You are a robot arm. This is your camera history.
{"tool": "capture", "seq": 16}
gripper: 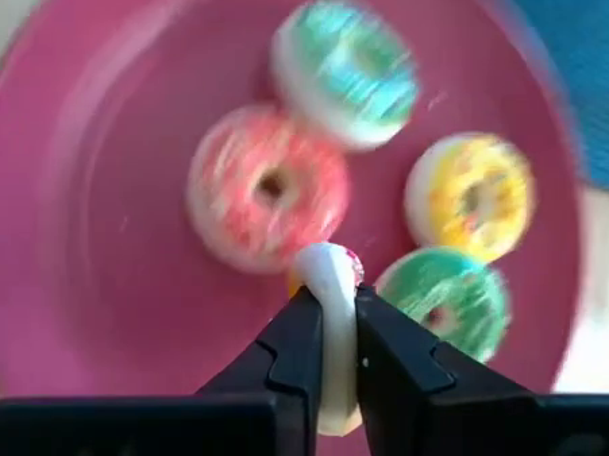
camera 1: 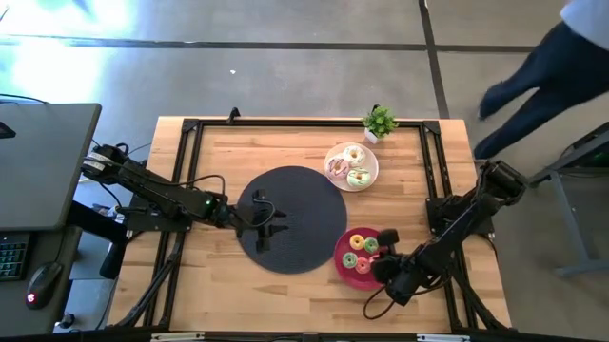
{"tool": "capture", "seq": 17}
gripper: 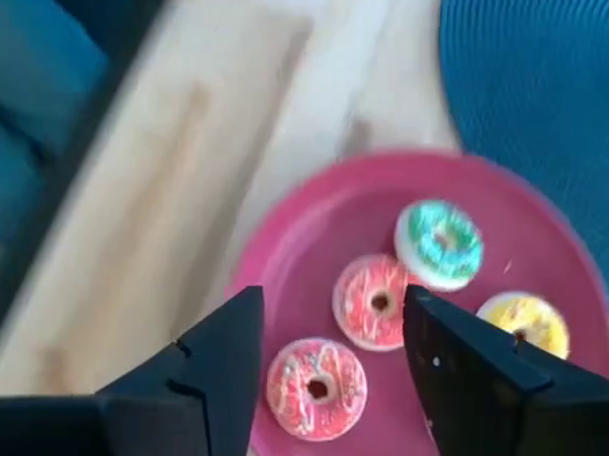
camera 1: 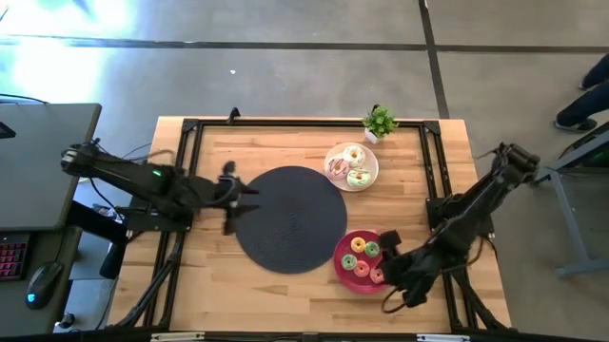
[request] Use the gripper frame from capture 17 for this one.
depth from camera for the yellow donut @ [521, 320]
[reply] 217 mm
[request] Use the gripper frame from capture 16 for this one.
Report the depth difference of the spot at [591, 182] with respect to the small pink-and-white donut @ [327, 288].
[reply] 109 mm
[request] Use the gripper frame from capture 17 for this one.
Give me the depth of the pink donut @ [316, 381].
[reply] 204 mm
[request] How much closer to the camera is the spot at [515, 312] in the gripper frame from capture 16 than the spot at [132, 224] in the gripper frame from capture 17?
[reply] 68 mm
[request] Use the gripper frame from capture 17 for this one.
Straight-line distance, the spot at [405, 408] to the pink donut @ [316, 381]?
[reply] 54 mm
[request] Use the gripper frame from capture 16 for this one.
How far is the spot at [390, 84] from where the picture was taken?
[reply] 140 mm
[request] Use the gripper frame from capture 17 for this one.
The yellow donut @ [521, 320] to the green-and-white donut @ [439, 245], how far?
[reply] 55 mm
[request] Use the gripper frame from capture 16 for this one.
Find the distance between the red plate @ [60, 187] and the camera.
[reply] 117 mm
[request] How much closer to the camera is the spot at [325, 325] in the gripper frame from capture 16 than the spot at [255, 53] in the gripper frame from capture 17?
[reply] 176 mm
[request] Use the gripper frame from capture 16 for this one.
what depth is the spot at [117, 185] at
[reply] 126 mm
